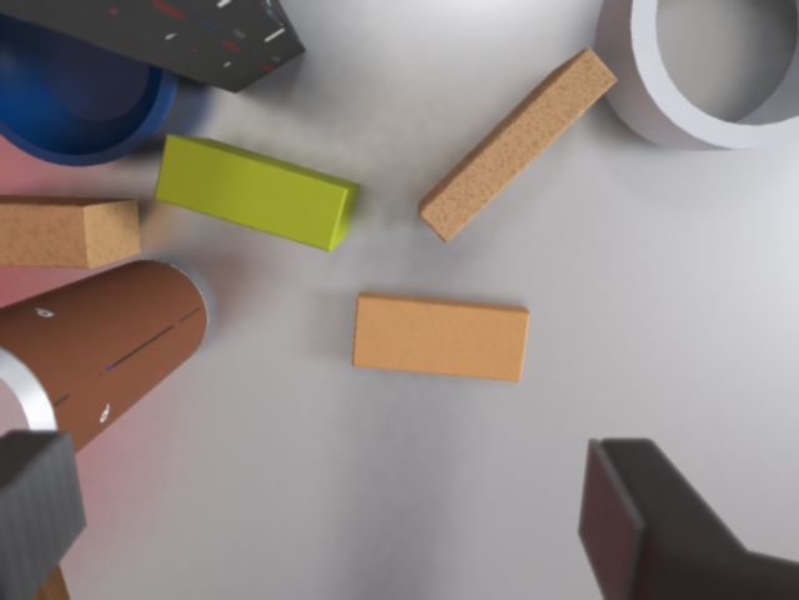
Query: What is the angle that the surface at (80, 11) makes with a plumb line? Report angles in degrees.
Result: 0 deg.
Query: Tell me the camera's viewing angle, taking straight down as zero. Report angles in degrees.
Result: 13 deg.
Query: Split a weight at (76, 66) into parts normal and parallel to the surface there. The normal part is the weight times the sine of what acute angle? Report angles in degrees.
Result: 90 deg.
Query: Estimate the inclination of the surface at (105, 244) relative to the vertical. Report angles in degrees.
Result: 0 deg.
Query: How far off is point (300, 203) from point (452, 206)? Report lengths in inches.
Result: 2 inches.
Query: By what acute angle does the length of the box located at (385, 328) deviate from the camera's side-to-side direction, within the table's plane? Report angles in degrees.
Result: 5 deg.
